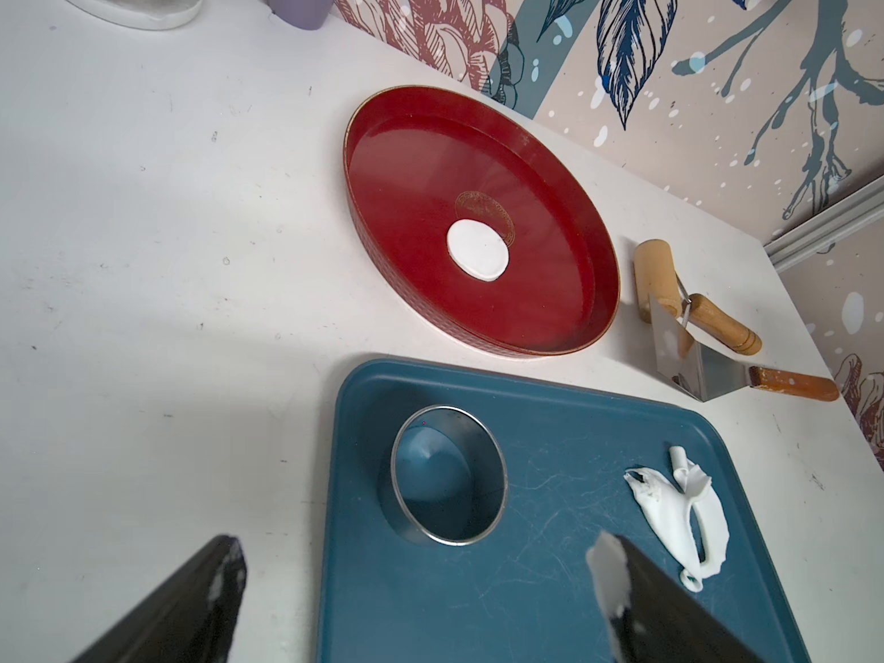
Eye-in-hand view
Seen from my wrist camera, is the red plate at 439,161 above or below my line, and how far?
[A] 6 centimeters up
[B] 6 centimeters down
[A] 6 centimeters up
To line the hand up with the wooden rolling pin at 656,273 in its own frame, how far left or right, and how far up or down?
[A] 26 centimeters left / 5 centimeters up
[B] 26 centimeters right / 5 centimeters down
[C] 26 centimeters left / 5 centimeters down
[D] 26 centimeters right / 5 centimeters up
[B] 26 centimeters right / 5 centimeters down
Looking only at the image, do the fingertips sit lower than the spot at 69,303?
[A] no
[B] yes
[B] yes
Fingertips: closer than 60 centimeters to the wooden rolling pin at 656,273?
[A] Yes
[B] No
[A] Yes
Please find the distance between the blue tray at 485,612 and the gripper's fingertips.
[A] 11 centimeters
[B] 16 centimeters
[B] 16 centimeters
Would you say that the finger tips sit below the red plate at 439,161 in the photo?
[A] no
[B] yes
[B] yes
